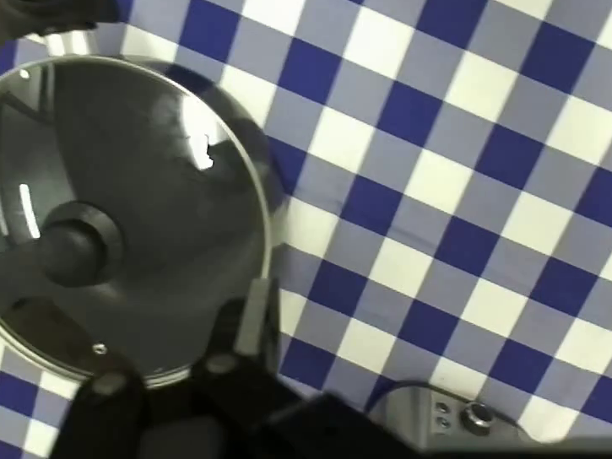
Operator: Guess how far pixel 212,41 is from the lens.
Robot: 50.7 centimetres, roughly.
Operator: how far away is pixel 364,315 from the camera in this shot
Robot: Its depth is about 55.2 centimetres.
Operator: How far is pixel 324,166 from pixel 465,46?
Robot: Somewhere around 14.6 centimetres.
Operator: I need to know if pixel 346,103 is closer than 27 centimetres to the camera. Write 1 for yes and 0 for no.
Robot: 0
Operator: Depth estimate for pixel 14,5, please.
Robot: That's 44.2 centimetres.
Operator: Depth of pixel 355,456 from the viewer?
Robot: I'd say 8.6 centimetres.
